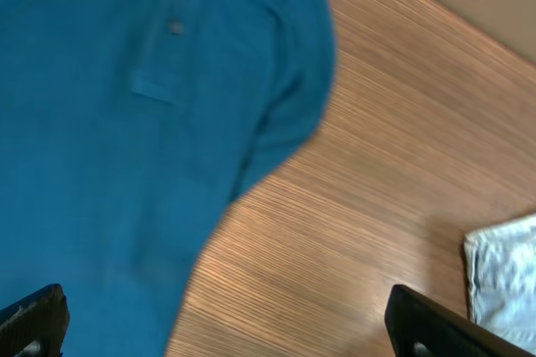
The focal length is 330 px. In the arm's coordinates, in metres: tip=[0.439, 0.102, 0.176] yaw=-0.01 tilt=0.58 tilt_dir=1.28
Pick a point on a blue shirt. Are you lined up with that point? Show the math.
Blue shirt: pixel (103, 112)
Going straight down, the gripper lands at: (190, 247)
Gap right in the image ~ -0.065 m
Gap up in the image ~ 0.095 m
Image right, in the arm's axes = (cos(yaw), sin(yaw)) = (cos(-0.01), sin(-0.01)) = (1.000, -0.010)
Image up, in the arm's axes = (-sin(yaw), cos(yaw)) = (0.010, 1.000)
Move = gap right * image right + gap up * image up = -0.065 * (1.000, -0.010) + 0.095 * (0.010, 1.000) = (-0.064, 0.096) m
Goal = tip + move = (0.439, 0.102) + (-0.064, 0.096) = (0.375, 0.198) m
Length of the move = sqrt((-0.064)**2 + 0.096**2) = 0.115 m
Lined up (within 0.02 m)? 0.115 >= 0.02, so no
